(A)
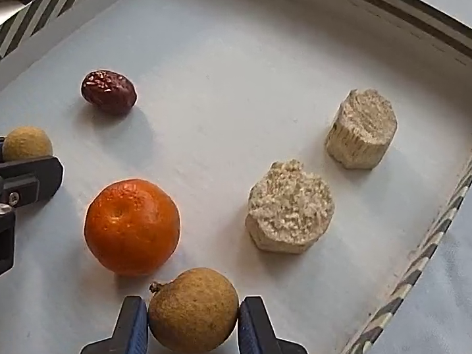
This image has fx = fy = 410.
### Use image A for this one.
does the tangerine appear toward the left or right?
left

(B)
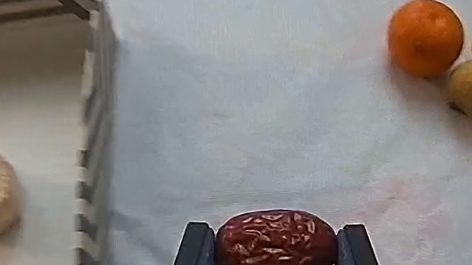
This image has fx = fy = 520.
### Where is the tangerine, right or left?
right

